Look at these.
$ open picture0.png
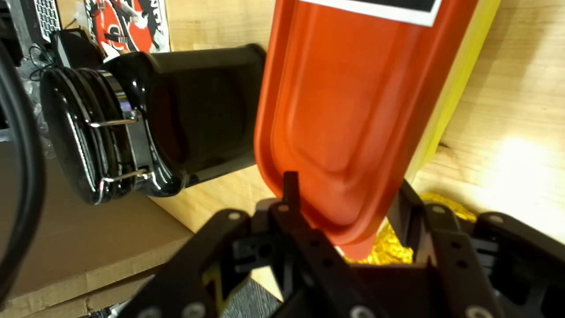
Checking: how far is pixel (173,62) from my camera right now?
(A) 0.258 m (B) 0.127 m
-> A
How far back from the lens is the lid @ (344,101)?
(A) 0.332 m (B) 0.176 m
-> B
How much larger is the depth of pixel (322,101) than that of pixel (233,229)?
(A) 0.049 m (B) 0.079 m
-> B
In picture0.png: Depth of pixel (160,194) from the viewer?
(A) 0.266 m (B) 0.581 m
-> A
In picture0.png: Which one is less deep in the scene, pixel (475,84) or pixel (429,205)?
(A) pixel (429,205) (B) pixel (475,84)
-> A
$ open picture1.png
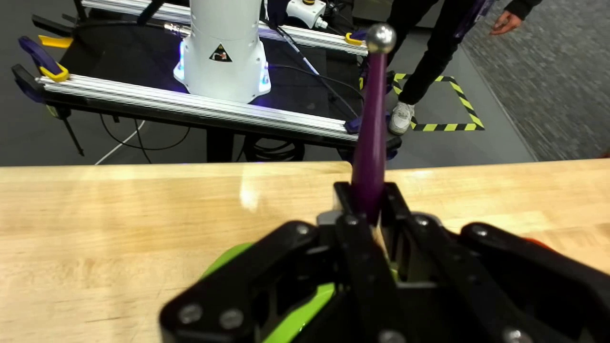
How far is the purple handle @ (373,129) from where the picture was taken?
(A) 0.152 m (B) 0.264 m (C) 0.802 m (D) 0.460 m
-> A
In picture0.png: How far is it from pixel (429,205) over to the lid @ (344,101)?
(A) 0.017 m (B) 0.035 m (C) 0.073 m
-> C
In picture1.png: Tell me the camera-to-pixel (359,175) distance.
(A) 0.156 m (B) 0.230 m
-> A
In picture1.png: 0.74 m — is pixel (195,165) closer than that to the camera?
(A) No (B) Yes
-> B
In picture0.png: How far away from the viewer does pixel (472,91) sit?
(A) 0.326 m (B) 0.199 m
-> B
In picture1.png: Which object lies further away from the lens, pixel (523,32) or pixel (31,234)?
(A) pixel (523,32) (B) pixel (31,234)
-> A
